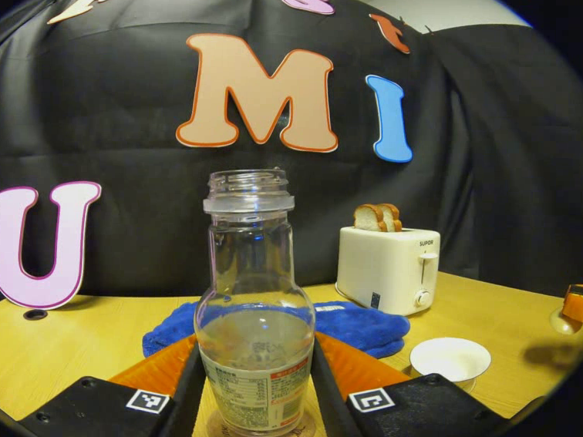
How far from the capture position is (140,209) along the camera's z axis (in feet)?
1.335

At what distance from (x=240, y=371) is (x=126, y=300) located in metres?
0.475

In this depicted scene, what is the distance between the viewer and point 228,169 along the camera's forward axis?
1.492 feet

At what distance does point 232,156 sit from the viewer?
0.454m

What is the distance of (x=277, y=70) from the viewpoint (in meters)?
0.458

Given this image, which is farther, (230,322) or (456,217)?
(456,217)

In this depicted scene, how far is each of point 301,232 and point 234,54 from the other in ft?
1.584

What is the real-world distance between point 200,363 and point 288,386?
4.7 centimetres

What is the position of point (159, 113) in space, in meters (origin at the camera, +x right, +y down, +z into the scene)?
(-0.250, -0.239, 0.392)

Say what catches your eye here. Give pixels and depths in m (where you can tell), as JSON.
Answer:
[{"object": "blue towel", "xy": [360, 327], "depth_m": 0.296}, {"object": "white open teacup", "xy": [450, 360]}]

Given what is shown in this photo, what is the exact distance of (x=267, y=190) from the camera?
0.097 m

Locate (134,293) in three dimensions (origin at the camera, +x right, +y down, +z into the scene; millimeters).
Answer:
(-330, 182, 425)

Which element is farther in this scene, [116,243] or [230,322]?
[116,243]

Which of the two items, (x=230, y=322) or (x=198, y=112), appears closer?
(x=230, y=322)

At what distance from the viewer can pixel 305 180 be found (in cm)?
52.1

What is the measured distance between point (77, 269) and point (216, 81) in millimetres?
509

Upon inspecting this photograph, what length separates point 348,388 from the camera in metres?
0.075

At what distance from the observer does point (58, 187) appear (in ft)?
1.100
